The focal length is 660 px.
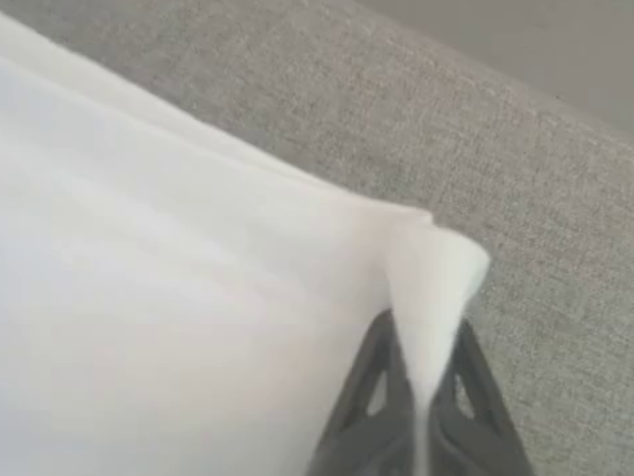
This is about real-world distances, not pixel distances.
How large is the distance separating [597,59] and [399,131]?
456mm

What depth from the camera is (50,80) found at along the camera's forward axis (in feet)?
0.486

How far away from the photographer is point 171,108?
0.147m

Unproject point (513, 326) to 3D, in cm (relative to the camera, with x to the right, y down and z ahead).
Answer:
(4.2, 1.9, 13.6)

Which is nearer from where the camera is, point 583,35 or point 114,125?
point 114,125

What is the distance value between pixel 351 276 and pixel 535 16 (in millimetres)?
495

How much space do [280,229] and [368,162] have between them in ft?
0.097

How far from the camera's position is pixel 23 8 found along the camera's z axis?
0.160m

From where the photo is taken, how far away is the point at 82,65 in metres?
0.150

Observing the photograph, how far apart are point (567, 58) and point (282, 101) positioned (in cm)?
45.5

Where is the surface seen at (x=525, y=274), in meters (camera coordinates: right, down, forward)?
(0.046, 0.008, 0.140)

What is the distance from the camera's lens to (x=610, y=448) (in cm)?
12.8

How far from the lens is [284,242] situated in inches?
5.20

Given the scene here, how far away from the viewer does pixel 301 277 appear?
0.129 m

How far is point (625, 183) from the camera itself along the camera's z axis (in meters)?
0.154

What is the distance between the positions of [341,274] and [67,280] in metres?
0.052

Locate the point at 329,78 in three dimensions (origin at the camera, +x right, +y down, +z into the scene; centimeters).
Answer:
(0.3, -3.8, 15.9)

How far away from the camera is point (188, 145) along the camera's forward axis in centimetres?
14.0

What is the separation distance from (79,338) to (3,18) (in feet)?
0.247
